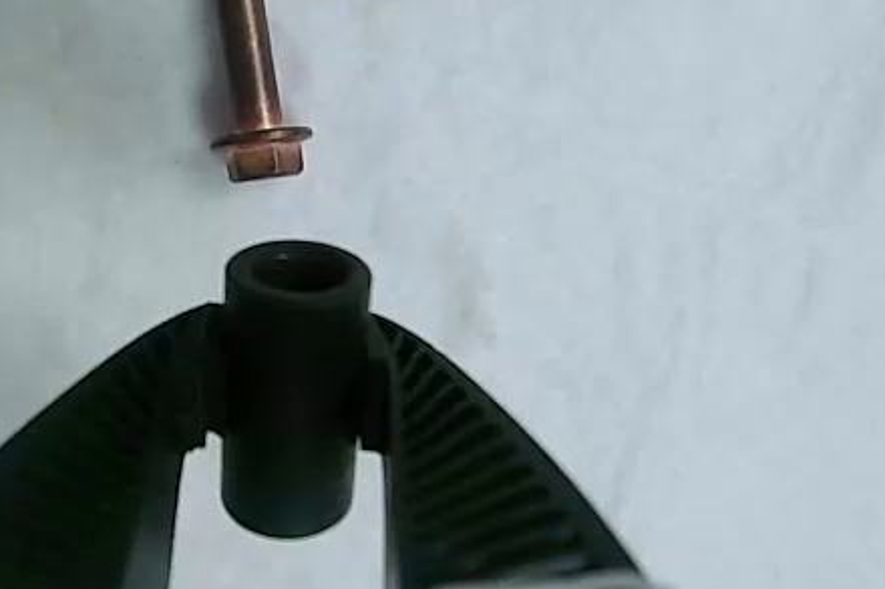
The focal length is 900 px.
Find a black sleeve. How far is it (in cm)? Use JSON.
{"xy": [294, 413], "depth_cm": 12.8}
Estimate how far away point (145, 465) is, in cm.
10.0
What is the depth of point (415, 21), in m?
0.192
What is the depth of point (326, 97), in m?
0.192
